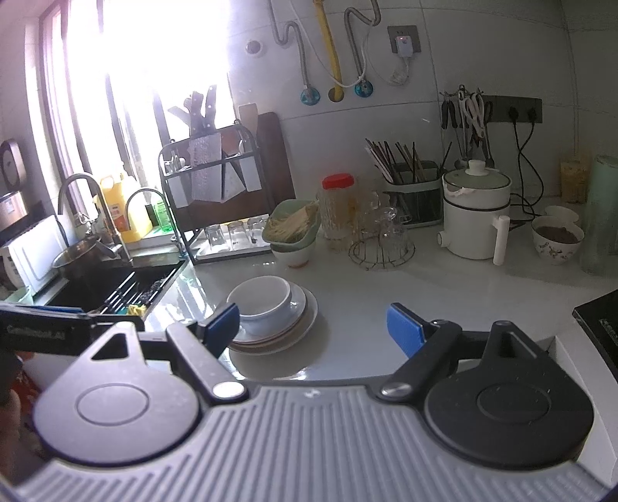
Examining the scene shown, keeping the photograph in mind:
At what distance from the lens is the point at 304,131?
0.81 meters

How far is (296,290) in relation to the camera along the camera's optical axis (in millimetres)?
554

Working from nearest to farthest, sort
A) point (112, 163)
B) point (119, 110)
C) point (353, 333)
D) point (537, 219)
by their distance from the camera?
point (353, 333)
point (537, 219)
point (119, 110)
point (112, 163)

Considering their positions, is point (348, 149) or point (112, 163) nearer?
point (348, 149)

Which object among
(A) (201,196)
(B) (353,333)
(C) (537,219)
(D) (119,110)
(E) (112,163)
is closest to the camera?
(B) (353,333)

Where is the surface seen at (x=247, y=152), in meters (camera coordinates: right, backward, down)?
(-0.167, -0.694, -0.214)

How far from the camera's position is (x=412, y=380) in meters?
0.06

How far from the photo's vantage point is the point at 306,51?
690 mm

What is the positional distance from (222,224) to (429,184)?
62.6 centimetres

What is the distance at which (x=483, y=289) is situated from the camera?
0.51 meters

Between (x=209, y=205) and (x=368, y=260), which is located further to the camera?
(x=209, y=205)

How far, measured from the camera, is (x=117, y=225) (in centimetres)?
96.2

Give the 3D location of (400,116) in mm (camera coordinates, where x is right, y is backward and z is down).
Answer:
(255, -768, -353)

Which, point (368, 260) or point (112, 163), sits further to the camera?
point (112, 163)

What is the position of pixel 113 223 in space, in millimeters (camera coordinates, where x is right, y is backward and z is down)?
(-751, -888, -49)

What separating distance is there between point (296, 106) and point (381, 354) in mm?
691

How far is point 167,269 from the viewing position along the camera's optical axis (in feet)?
2.91

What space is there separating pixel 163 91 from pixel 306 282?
2.762 ft

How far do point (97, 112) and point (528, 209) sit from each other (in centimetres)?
175.2

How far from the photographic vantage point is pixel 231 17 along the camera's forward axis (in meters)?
0.66

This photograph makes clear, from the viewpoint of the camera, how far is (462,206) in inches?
22.40

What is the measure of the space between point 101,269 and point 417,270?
117.9 centimetres

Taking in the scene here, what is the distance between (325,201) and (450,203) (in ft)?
1.09
